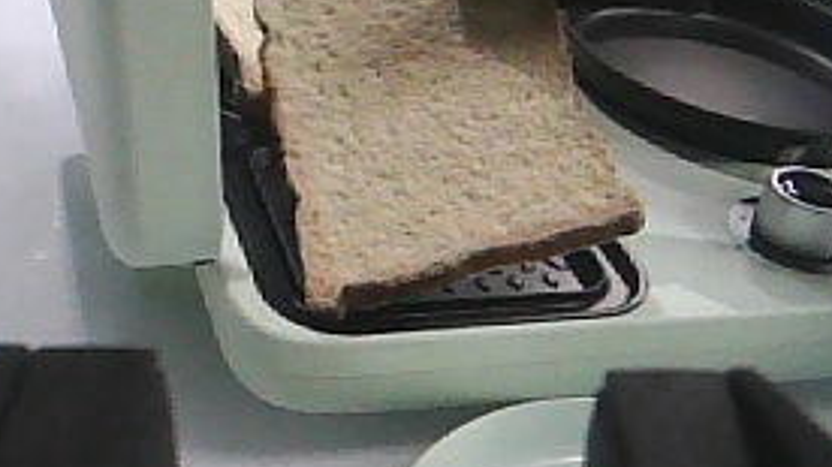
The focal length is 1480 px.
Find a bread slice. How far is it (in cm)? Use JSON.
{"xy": [450, 158], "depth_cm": 45.8}
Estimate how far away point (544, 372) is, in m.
0.481
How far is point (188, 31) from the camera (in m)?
0.370
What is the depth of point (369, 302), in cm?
44.8
